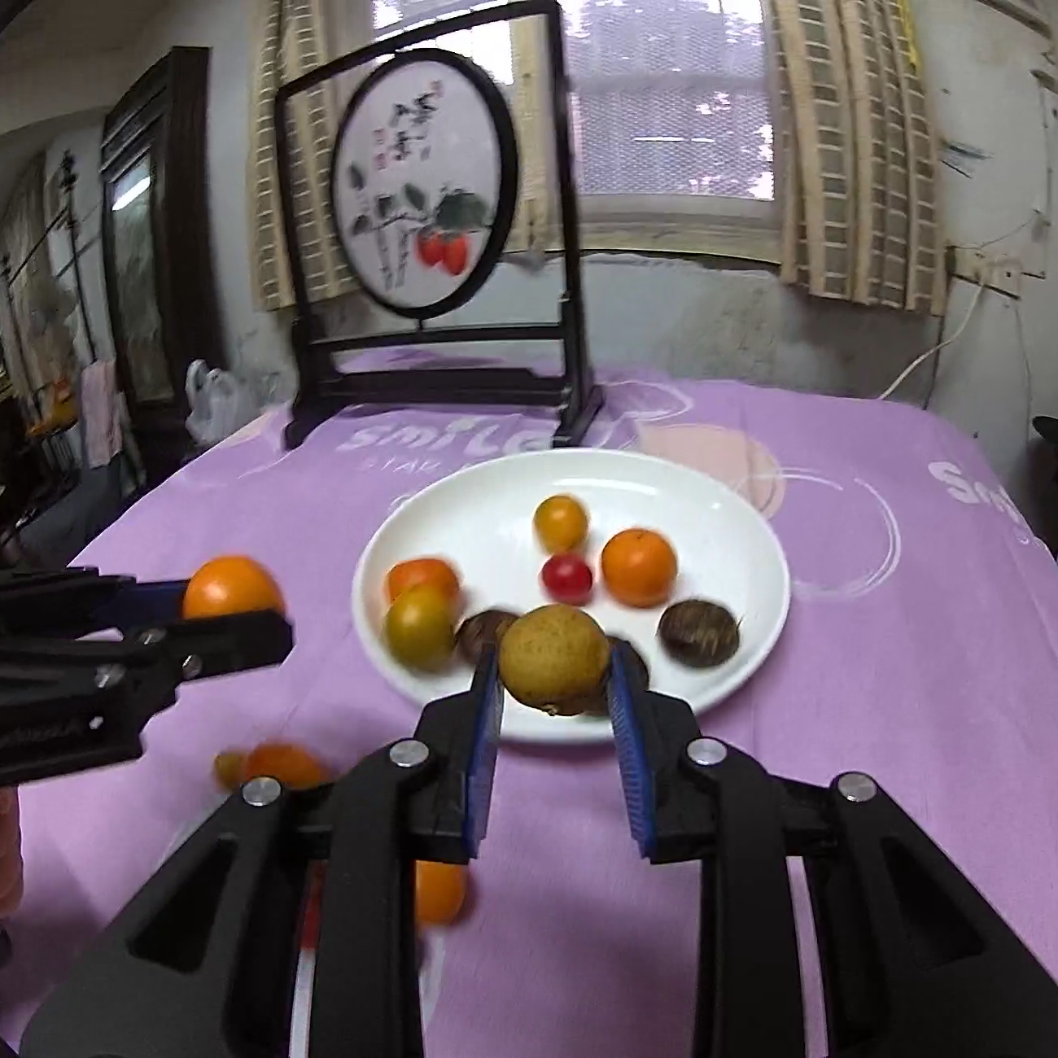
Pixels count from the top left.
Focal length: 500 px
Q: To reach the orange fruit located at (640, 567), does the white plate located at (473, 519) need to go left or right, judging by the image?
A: right
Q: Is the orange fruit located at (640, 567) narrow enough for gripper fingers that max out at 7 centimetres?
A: yes
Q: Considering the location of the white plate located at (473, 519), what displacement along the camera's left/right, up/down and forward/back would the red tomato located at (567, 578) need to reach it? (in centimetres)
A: left 6.7 / up 3.5 / forward 8.1
